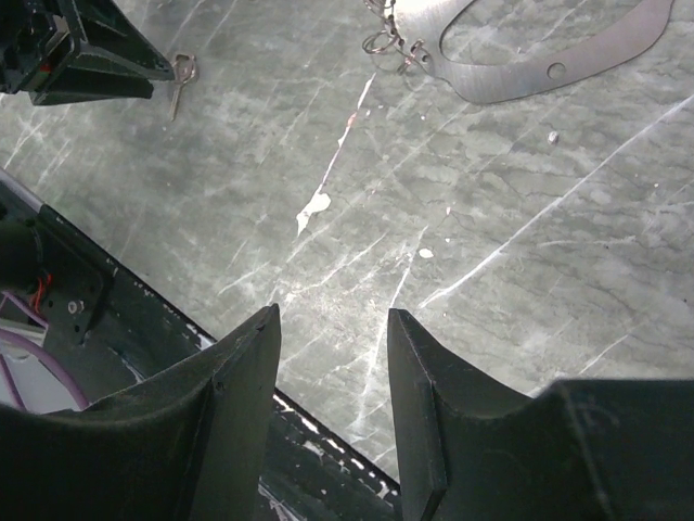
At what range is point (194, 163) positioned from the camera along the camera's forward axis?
1.180ft

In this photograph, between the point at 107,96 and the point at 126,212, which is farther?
the point at 126,212

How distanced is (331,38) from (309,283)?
163 mm

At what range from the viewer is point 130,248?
390 millimetres

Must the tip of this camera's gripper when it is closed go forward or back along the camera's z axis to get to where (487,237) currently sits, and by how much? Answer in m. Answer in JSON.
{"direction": "forward", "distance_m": 0.119}

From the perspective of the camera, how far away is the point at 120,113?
393 mm

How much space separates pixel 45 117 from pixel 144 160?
0.14 meters

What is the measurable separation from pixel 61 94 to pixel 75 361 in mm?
230

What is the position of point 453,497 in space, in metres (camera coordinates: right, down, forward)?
(0.014, 0.031, 0.062)

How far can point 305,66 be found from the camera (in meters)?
0.32

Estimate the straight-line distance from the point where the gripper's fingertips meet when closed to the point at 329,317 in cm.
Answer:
16.4

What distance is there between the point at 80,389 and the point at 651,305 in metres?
0.43

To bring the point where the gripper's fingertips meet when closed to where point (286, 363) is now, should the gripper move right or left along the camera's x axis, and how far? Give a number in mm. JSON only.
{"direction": "left", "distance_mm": 37}

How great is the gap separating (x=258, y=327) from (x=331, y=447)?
21.9cm

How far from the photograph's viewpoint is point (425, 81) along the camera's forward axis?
28.2cm

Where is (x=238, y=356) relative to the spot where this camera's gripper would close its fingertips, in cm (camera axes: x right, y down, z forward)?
(-1.9, 0.2, -5.1)

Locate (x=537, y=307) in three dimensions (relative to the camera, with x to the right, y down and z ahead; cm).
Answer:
(10.5, 2.6, 25.7)

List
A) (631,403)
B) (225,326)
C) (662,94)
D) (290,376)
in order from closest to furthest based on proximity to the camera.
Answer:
(631,403)
(662,94)
(290,376)
(225,326)

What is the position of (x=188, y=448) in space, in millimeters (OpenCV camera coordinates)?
(-22, 26, 66)

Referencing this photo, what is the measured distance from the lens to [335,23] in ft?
1.01

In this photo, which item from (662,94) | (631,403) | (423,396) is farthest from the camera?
(662,94)

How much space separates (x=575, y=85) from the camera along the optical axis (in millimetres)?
248

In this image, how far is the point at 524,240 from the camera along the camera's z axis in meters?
0.26

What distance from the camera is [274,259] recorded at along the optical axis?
0.33 metres

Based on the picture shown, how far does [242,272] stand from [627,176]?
248 mm

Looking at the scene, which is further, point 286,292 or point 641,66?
point 286,292

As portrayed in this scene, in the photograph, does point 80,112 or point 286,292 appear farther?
point 80,112
